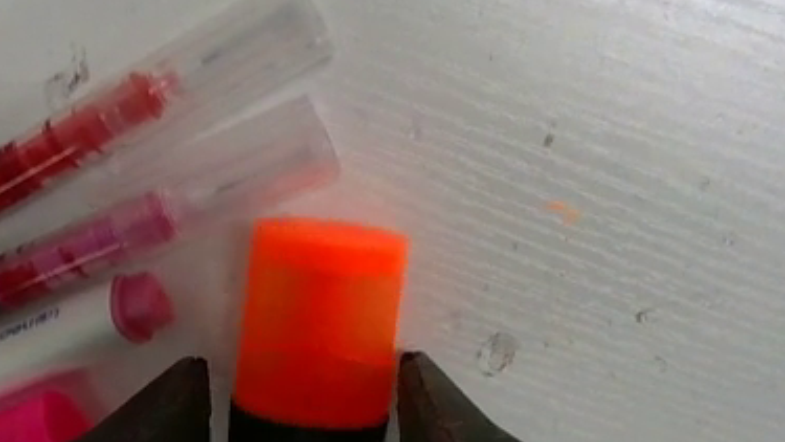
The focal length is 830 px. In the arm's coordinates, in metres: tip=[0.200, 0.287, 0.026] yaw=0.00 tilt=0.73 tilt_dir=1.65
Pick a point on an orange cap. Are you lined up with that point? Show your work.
Orange cap: at (312, 325)
Going straight down, the gripper lands at: (303, 372)
Error right in the picture ≈ 0.003 m
Error up in the picture ≈ 0.011 m
Picture right, in the arm's axes = (cos(yaw), sin(yaw)) = (cos(0.00), sin(0.00)) = (1.000, 0.000)
Picture up, in the arm's axes = (-sin(yaw), cos(yaw)) = (0.000, 1.000)
Move = error right * picture right + error up * picture up = 0.003 * (1.000, 0.000) + 0.011 * (0.000, 1.000) = (0.003, 0.011) m
Goal = tip + move = (0.200, 0.287) + (0.003, 0.011) = (0.203, 0.298) m
Length of the move = sqrt(0.003^2 + 0.011^2) = 0.011 m
Lined up (within 0.02 m)? 0.011 < 0.02, so yes
